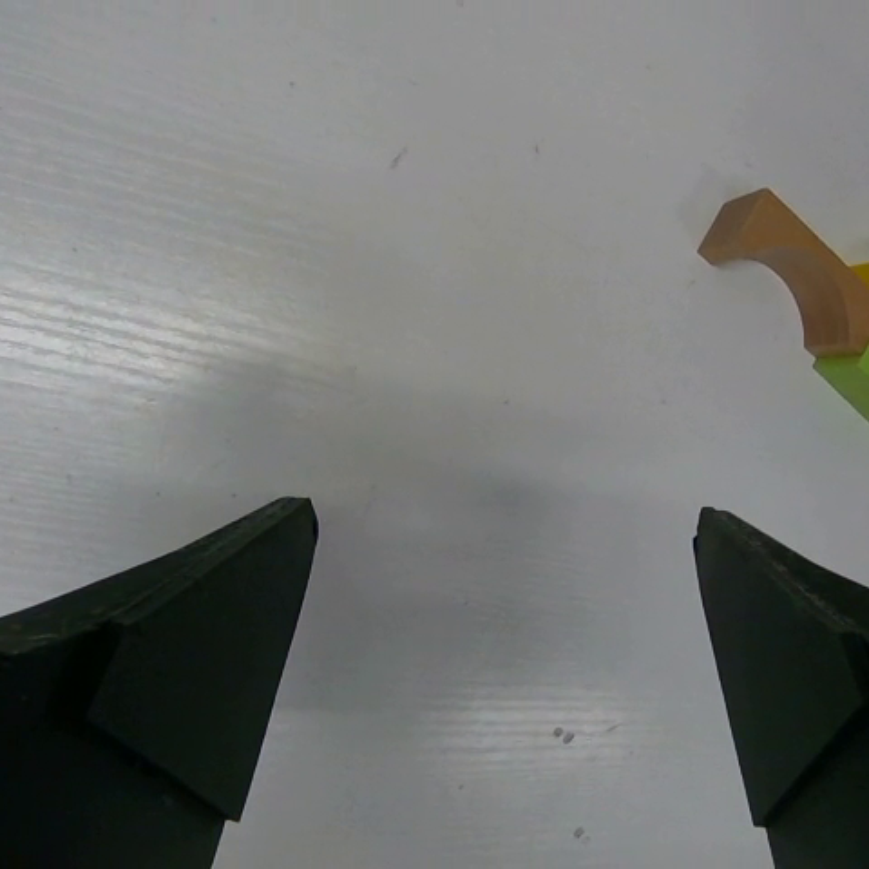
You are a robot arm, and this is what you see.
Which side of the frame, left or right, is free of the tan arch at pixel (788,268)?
left

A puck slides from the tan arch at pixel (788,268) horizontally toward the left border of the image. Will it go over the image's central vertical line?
yes

